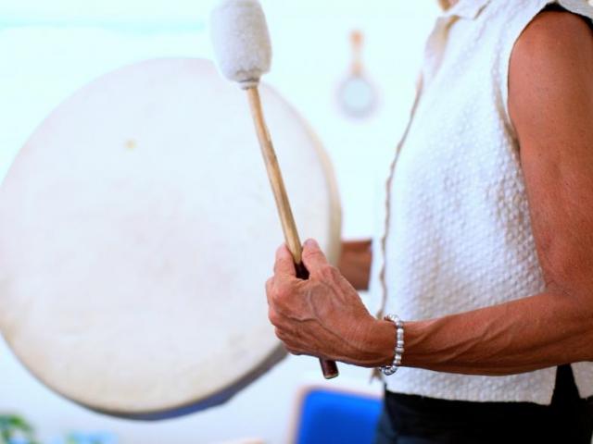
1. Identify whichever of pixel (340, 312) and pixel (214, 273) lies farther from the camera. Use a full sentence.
When pixel (340, 312) and pixel (214, 273) are compared by camera distance, the farther is pixel (214, 273).
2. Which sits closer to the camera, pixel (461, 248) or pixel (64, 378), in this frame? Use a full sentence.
Of pixel (461, 248) and pixel (64, 378), nearest the camera position is pixel (461, 248).
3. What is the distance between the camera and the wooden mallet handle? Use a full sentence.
The depth at the wooden mallet handle is 115.8 centimetres.
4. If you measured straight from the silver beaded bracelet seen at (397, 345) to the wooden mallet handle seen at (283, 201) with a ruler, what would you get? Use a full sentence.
The vector from the silver beaded bracelet seen at (397, 345) to the wooden mallet handle seen at (283, 201) has a length of 20.3 centimetres.
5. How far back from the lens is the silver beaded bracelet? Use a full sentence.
Along the camera's viewing axis, the silver beaded bracelet is 104.1 centimetres out.
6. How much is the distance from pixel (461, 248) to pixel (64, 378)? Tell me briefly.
The estimated distance from pixel (64, 378) to pixel (461, 248) is 53.2 centimetres.
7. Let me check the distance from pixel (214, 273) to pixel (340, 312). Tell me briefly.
The distance from pixel (214, 273) to pixel (340, 312) is 43.6 centimetres.
